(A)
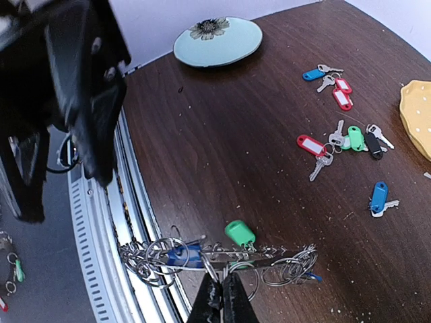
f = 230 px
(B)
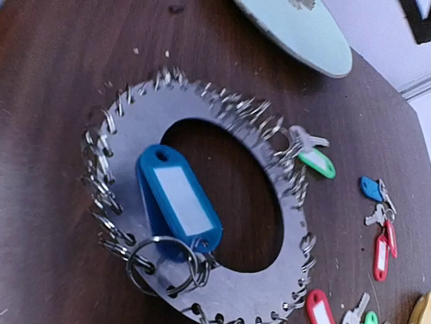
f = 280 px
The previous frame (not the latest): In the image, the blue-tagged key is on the right.
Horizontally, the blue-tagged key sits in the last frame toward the right.
